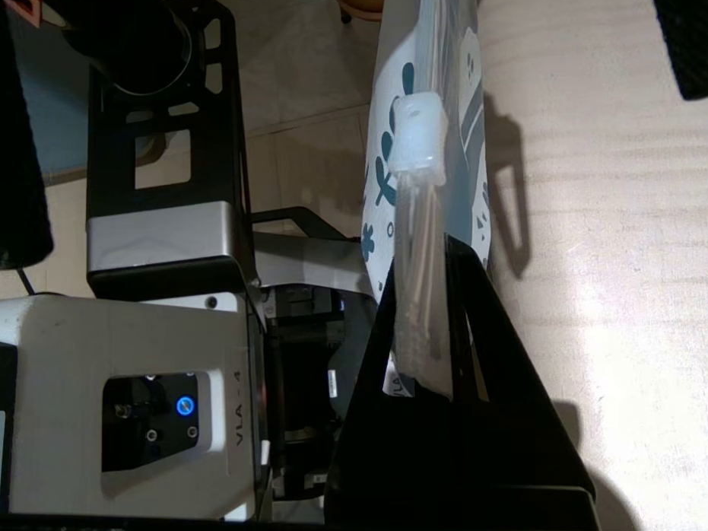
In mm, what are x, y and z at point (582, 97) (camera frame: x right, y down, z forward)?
(114, -84, 237)

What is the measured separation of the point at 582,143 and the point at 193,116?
38.7 centimetres

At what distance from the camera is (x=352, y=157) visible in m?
1.104

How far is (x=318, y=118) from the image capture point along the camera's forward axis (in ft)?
3.775

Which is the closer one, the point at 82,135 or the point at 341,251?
the point at 341,251

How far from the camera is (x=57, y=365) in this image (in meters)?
0.234

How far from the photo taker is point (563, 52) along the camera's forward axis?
244 millimetres

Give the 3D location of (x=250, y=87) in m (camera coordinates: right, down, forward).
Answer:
(-0.252, -0.439, 1.225)

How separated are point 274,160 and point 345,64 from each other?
0.281m

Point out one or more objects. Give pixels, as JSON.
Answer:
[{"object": "white slider", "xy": [420, 138]}]

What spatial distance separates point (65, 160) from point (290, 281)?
754mm

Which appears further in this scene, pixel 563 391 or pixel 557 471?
pixel 563 391

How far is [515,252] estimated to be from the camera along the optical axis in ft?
0.781

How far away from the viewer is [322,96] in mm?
1157

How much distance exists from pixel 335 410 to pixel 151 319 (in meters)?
0.514

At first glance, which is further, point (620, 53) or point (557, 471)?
point (620, 53)

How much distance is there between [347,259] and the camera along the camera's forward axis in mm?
801

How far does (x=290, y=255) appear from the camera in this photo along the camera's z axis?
83.2 centimetres
